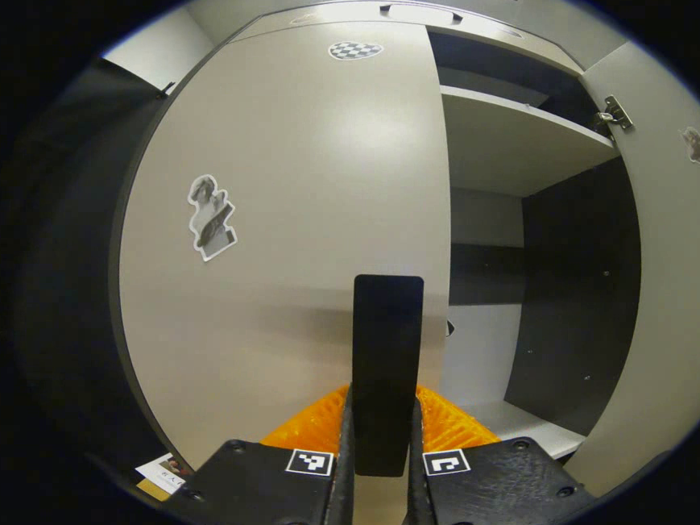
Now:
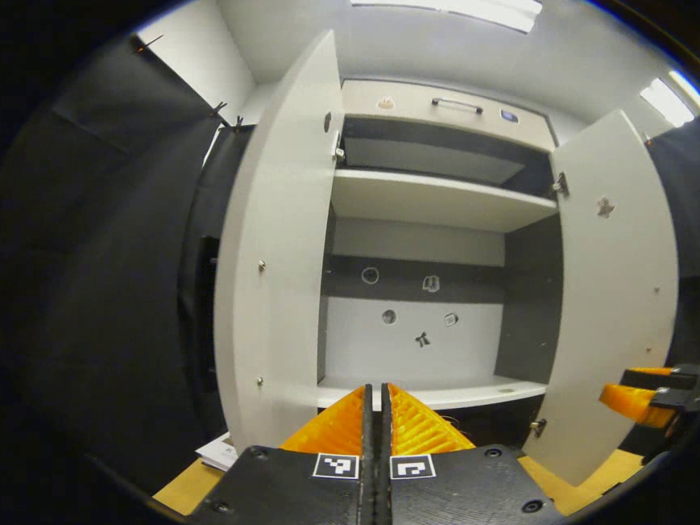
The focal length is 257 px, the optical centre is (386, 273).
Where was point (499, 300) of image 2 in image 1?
[517, 298]
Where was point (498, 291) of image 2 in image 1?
[515, 284]
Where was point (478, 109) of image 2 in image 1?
[455, 18]
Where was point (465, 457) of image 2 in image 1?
on the gripper
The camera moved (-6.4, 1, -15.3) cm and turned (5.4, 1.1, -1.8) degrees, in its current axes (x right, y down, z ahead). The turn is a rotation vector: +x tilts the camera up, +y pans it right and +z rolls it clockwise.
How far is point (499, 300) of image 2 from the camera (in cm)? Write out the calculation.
In image 1: (517, 298)
Lens distortion: too large to triangulate
Depth ≈ 44.5 cm
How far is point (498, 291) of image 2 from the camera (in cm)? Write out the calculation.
In image 1: (515, 284)
Lens distortion: too large to triangulate
Depth ≈ 44.6 cm
